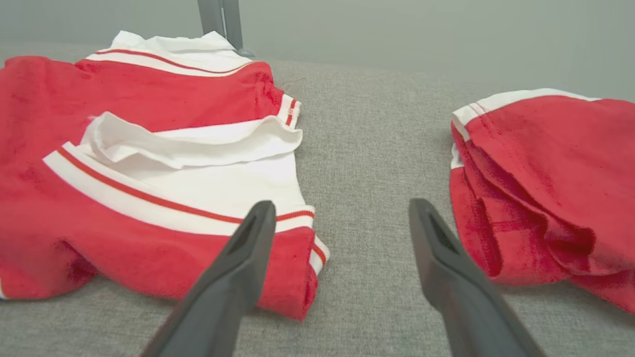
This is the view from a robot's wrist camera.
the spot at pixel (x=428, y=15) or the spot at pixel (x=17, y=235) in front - the spot at pixel (x=17, y=235)
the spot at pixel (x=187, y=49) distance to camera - 33 cm
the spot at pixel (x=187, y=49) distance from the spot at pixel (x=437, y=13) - 44 cm
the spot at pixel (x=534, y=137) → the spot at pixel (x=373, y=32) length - 47 cm
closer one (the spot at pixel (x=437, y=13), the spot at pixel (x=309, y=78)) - the spot at pixel (x=309, y=78)
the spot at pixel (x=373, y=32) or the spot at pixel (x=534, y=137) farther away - the spot at pixel (x=373, y=32)
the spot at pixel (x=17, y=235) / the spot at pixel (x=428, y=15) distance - 62 cm
